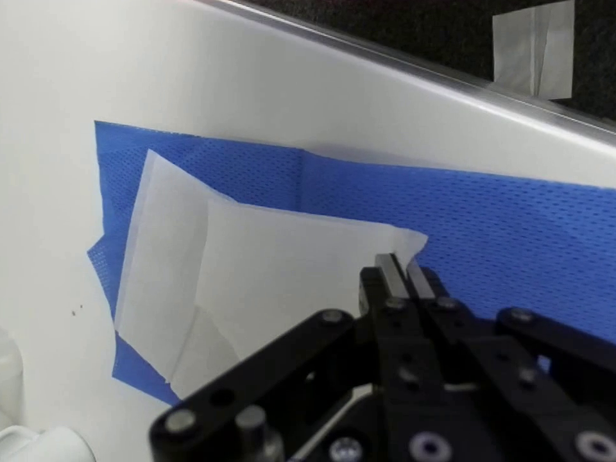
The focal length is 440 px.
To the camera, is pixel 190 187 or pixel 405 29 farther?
pixel 405 29

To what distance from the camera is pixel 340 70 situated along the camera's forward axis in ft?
0.816

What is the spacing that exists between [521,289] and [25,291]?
48.6 centimetres

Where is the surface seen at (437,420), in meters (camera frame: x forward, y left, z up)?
(0.076, -0.023, -0.033)

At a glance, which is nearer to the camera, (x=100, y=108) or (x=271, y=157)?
(x=271, y=157)

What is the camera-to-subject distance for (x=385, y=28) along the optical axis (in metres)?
1.088

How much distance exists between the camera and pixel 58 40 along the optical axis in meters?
0.347

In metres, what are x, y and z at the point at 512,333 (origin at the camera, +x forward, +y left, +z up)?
(0.115, -0.054, -0.027)

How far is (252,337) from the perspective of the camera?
0.324 metres

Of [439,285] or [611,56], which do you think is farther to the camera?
[611,56]

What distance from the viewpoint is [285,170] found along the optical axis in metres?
0.278

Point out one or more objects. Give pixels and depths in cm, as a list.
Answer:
- blue paper towel [521,237]: 22.5 cm
- counter [2,128]: 41.4 cm

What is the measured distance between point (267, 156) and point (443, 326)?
0.190 m

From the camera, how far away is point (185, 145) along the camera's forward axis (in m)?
0.311

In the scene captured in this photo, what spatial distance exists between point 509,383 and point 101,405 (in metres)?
0.486

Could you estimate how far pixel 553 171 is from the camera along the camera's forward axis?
21.3 cm

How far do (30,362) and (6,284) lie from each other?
0.098 m

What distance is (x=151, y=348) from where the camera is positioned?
389 millimetres
